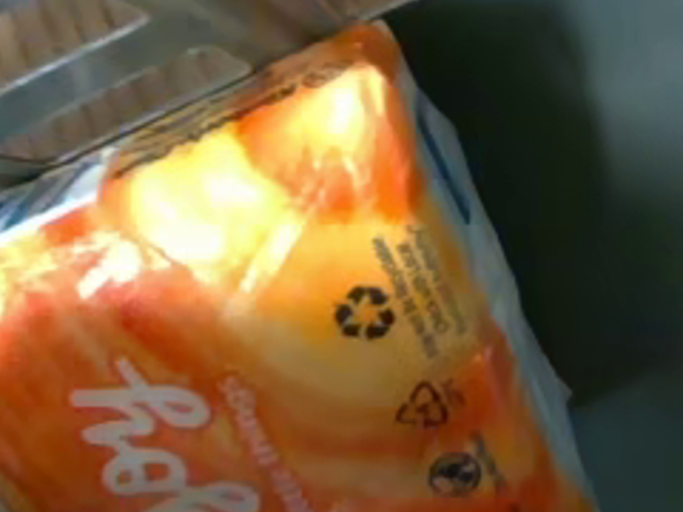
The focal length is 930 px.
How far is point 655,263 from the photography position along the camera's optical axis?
0.102 meters

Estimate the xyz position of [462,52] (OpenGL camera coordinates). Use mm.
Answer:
(13, 23, -103)

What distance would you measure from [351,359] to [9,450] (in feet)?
0.104

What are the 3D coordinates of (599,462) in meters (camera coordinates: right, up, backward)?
(0.029, -0.023, -0.107)

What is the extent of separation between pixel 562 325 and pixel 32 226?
6.0 centimetres

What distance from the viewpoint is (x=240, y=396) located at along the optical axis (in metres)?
0.075

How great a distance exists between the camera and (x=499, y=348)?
0.074 m

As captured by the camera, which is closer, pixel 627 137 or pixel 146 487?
pixel 146 487

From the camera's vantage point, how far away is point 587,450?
10.7cm

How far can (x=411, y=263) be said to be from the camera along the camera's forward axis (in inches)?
2.76

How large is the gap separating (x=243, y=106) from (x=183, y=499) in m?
0.034

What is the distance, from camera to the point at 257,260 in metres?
0.071

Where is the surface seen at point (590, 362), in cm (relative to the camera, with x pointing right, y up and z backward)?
(2.8, -1.2, -10.5)

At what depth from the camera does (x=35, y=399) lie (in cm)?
7.8

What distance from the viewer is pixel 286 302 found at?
7.1cm

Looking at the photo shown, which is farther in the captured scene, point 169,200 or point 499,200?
point 499,200

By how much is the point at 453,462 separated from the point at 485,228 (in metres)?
0.023

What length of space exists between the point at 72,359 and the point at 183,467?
0.043 feet

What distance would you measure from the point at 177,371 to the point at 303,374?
10mm

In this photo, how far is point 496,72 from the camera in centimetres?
10.3

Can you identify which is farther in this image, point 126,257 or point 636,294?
point 636,294
